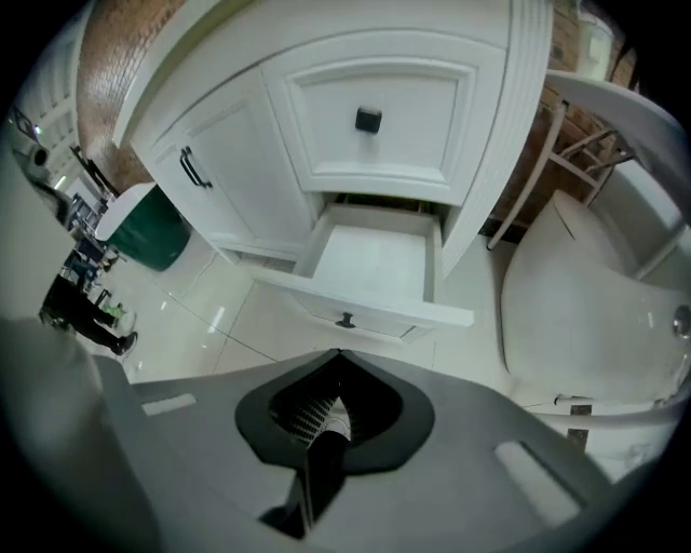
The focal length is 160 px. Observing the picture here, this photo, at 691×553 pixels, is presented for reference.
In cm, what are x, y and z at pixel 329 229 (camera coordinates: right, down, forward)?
(-3.6, -9.6, 37.5)

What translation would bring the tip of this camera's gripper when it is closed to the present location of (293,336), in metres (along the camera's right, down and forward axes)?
(-0.175, 0.178, 0.427)

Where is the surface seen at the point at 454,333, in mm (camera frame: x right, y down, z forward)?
(359, 207, 460)

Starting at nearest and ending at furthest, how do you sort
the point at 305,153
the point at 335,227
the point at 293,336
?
the point at 305,153 → the point at 335,227 → the point at 293,336

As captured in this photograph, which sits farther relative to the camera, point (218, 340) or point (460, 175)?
point (218, 340)

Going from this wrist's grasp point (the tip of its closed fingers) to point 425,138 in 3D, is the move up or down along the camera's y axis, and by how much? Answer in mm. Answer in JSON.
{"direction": "up", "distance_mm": 227}

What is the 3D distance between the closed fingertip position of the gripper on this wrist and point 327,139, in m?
0.272

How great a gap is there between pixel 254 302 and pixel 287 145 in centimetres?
59.4

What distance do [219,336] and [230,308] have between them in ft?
0.431

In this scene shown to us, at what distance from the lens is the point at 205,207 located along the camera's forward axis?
1.417 ft

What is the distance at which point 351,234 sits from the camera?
0.372 m

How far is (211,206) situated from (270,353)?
1.763ft

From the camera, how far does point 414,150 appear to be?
0.187 m

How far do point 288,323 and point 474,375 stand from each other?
649mm

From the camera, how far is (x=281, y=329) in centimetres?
55.0

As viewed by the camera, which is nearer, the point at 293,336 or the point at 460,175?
the point at 460,175

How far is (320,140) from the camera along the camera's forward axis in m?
0.212

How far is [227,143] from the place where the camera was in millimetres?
232

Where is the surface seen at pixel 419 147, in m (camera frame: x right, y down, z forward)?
(0.102, -0.169, 0.181)

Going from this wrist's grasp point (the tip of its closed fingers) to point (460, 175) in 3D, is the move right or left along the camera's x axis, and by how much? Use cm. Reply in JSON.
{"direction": "right", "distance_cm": 17.4}

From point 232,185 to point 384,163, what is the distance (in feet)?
1.177

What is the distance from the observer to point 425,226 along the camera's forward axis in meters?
0.318

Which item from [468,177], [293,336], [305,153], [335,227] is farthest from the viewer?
[293,336]

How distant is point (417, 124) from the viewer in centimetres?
15.6

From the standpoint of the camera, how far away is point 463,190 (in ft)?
0.658

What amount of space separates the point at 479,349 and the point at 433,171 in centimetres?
55.4

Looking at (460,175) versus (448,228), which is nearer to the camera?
(460,175)
